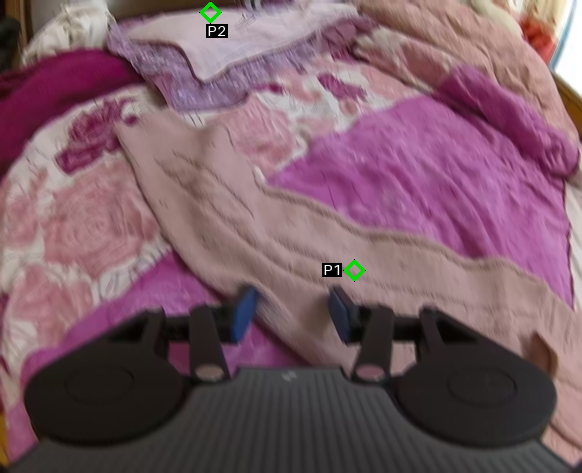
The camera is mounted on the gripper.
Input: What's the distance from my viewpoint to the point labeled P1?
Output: Close to 7.4 inches.
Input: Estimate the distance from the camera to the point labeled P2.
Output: It's roughly 13.7 inches from the lens.
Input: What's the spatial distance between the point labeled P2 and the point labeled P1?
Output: About 18.7 inches, straight-line.
